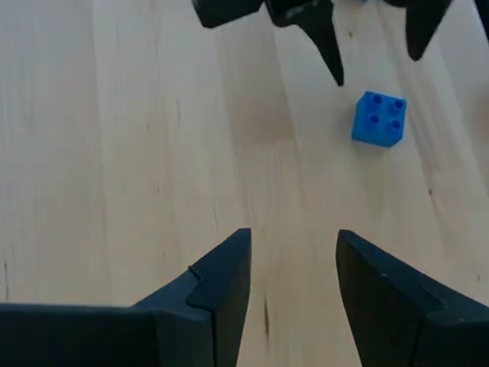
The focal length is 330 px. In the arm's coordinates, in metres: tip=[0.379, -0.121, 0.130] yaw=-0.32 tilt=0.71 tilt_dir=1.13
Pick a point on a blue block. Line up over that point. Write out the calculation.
Blue block: pixel (379, 118)
Going straight down, the gripper lands at: (259, 278)
Gap right in the image ≈ 0.086 m
Gap up in the image ≈ 0.111 m
Image right, in the arm's axes = (cos(yaw), sin(yaw)) = (cos(-0.32), sin(-0.32)) = (0.949, -0.315)
Image up, in the arm's axes = (-sin(yaw), cos(yaw)) = (0.315, 0.949)
Move = gap right × image right + gap up × image up = 0.086 × (0.949, -0.315) + 0.111 × (0.315, 0.949) = (0.117, 0.078) m
Goal = tip + move = (0.379, -0.121) + (0.117, 0.078) = (0.496, -0.043) m
Length of the move = √(0.117² + 0.078²) = 0.141 m
Lined up already (within 0.02 m)? 0.141 ≥ 0.02, so no
